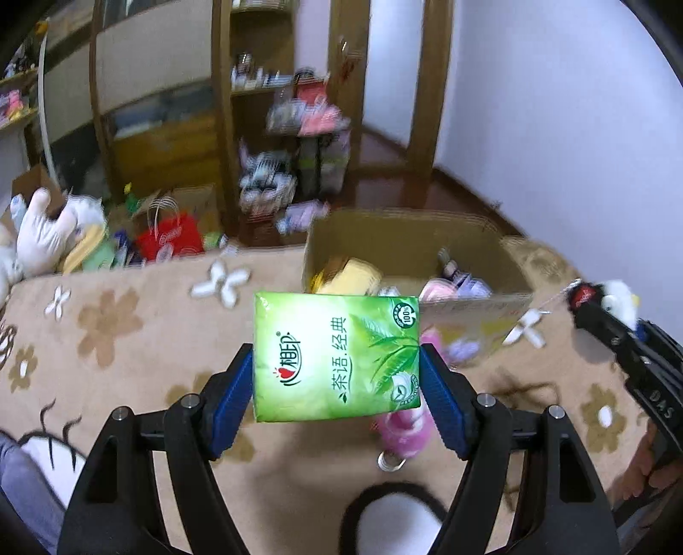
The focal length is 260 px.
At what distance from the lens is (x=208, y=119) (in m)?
0.978

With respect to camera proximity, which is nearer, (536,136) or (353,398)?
(353,398)

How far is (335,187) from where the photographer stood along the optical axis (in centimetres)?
156.2

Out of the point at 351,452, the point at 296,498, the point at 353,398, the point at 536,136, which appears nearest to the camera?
the point at 353,398

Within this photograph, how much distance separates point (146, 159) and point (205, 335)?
129.1 centimetres

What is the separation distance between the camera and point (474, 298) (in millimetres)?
215

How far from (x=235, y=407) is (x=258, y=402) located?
0.010 m

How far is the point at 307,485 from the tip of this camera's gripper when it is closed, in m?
0.167

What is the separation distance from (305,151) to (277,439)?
1469 mm

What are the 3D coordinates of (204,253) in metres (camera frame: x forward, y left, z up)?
(0.914, 0.510, 0.096)

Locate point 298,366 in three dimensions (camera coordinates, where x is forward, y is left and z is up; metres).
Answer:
(0.093, 0.015, -0.032)

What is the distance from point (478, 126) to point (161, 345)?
2.009 m

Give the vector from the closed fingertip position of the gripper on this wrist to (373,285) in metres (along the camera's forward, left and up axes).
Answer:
(0.185, -0.043, 0.027)

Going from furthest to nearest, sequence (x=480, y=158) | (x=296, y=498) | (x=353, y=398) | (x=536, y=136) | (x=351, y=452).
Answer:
(x=480, y=158)
(x=536, y=136)
(x=351, y=452)
(x=296, y=498)
(x=353, y=398)

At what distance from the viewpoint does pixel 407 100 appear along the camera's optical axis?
1618mm

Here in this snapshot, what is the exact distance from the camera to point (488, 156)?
4.625 ft

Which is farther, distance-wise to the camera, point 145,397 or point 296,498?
point 145,397

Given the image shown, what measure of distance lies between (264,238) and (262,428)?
3.474 feet

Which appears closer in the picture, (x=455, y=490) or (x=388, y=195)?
(x=455, y=490)

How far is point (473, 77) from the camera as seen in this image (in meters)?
1.266

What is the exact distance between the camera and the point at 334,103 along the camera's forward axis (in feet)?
4.890

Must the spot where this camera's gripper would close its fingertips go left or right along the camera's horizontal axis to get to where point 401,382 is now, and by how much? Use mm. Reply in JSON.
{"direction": "right", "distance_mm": 27}

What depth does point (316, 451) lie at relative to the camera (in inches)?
8.38

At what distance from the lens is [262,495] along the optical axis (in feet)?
0.568

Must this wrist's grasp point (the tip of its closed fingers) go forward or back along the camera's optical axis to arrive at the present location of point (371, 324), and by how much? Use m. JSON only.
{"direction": "back", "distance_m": 0.026}

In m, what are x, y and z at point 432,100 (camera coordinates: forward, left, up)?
(1.584, -0.721, 1.364)
